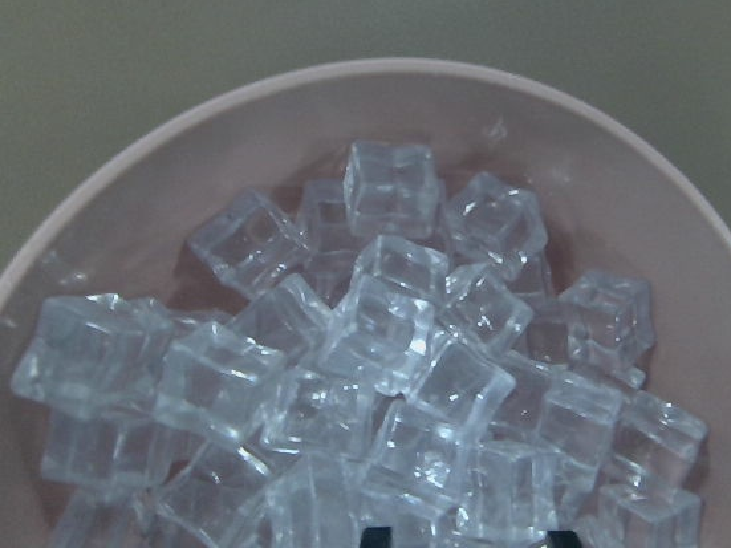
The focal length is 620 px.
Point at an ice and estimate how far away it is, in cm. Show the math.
Position in the image: (248, 243)
Opposite edges: (215, 275), (286, 215)
Size in pixels = √((286 − 215)² + (275 − 215)²) = 93 px
Actual size ≈ 2.7 cm
Distance from the camera = focal length × actual size / size in pixels = 620 × 2.7 / 93 = 18.0 cm
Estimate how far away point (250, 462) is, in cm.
16.8
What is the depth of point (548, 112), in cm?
15.7
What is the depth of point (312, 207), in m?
0.188
